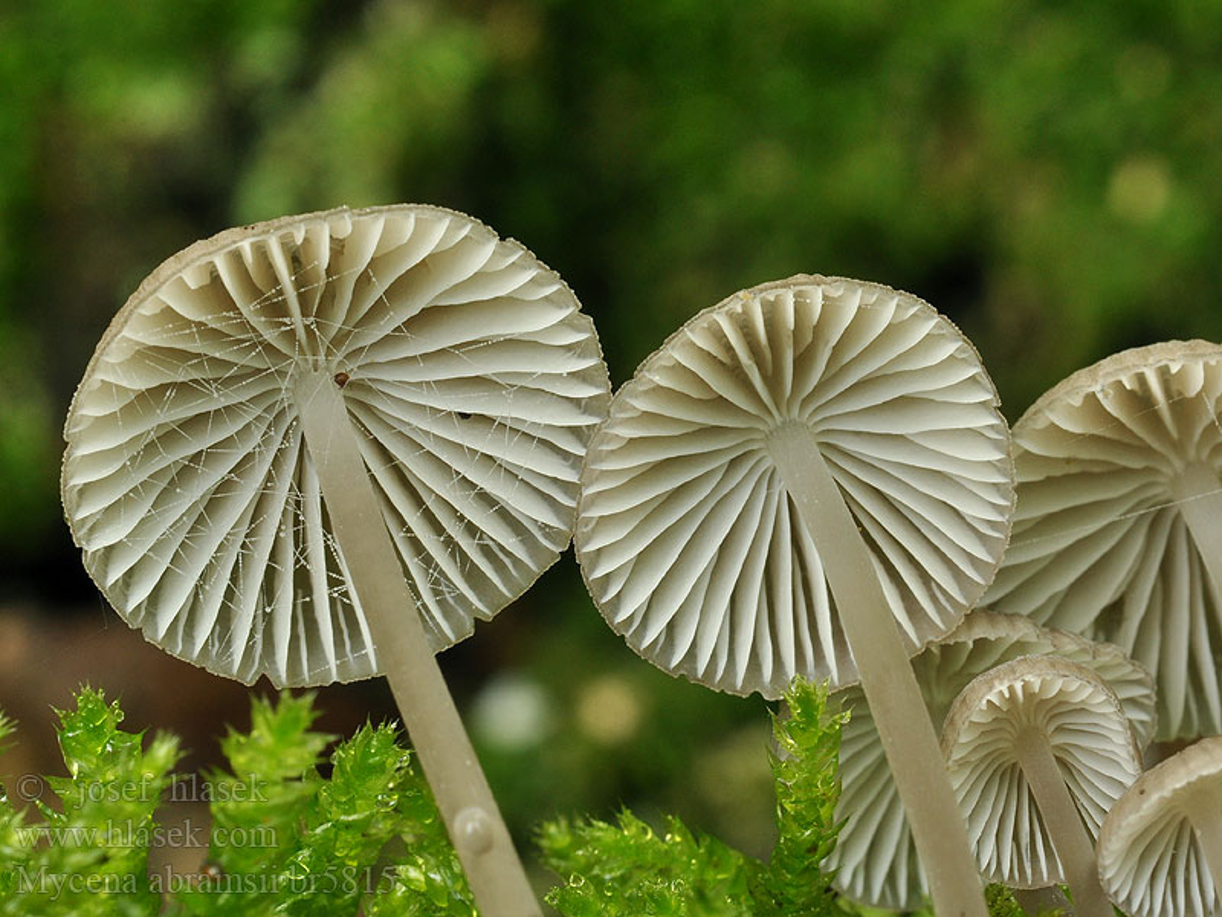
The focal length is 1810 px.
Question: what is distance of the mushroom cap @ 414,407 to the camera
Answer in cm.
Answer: 8.1 centimetres.

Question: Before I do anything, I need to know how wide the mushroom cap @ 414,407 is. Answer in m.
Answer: I'd say 0.024 metres.

